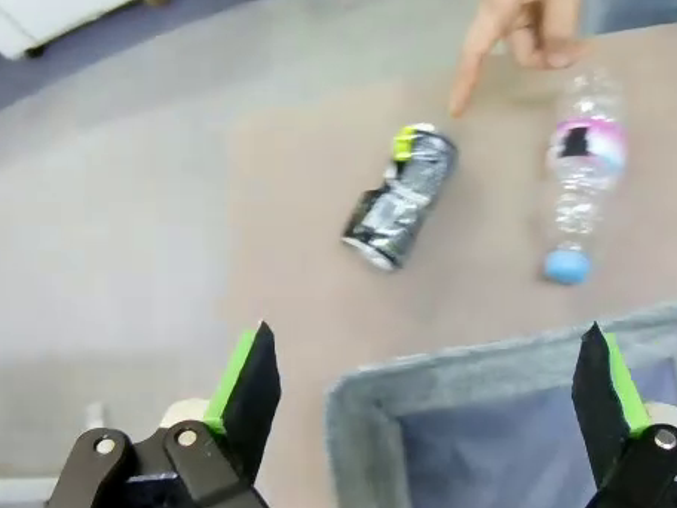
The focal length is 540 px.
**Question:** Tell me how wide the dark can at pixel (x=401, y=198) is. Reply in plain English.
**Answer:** The dark can at pixel (x=401, y=198) has a width of 43 millimetres.

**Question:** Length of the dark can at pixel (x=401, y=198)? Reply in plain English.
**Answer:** From one end to the other, the dark can at pixel (x=401, y=198) is roughly 112 millimetres.

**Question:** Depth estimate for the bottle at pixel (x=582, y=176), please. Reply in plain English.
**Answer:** The estimated depth of the bottle at pixel (x=582, y=176) from the camera is 379 millimetres.

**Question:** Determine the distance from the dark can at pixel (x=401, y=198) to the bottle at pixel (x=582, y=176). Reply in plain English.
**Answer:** distance from the dark can at pixel (x=401, y=198) to the bottle at pixel (x=582, y=176) is roughly 136 millimetres

